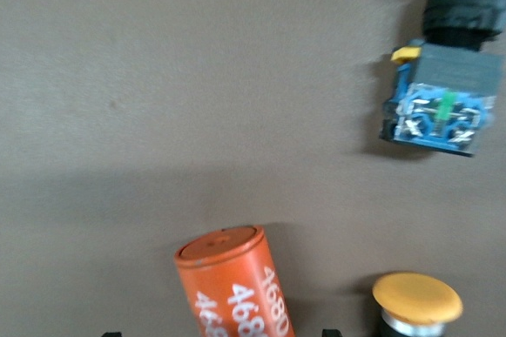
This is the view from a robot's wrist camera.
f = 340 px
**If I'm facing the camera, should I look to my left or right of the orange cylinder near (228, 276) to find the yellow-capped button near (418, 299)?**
left

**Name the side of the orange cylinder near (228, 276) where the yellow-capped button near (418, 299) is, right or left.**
right

